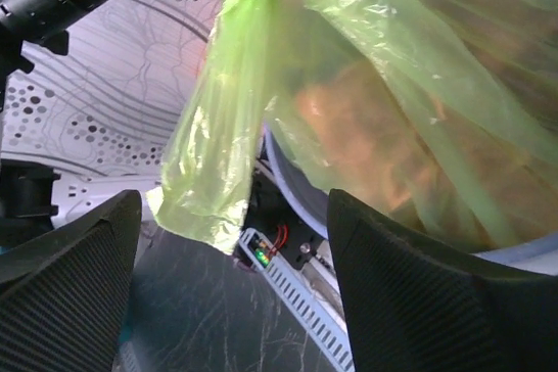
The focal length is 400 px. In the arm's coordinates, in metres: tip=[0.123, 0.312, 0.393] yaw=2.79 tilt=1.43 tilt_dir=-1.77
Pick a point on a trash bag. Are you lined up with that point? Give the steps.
Trash bag: at (392, 56)
Going straight down, the gripper lands at: (525, 287)
Offset right in the picture ≈ 0.048 m, after correcting for the viewing angle (in raw pixels, the point is left of the landing spot)
Offset up in the picture ≈ 0.069 m
Picture right, in the arm's axes = (cos(yaw), sin(yaw)) = (cos(2.79), sin(2.79)) = (-0.939, 0.344)
Picture up, in the arm's axes = (-sin(yaw), cos(yaw)) = (-0.344, -0.939)
Move = offset right · picture right + offset up · picture up = 0.048 · (-0.939, 0.344) + 0.069 · (-0.344, -0.939) = (-0.069, -0.048) m
Goal = tip + move = (0.123, 0.312) + (-0.069, -0.048) = (0.054, 0.264) m
Length of the move = √((-0.069)² + (-0.048)²) = 0.084 m
Lined up (within 0.02 m)? 0.084 ≥ 0.02, so no
